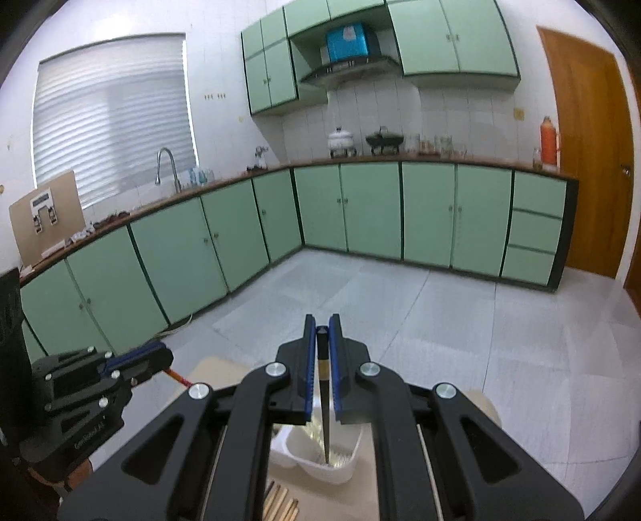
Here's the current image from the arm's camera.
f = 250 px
From the viewpoint of this photo, pixel (457,138) is 1.5 meters away.
From the viewpoint of this photo, pixel (157,217) is 1.2 meters away.
From the viewpoint of this photo, pixel (282,442) is 0.2 meters away.
From the viewpoint of this photo, pixel (415,145) is 1.4 meters away.
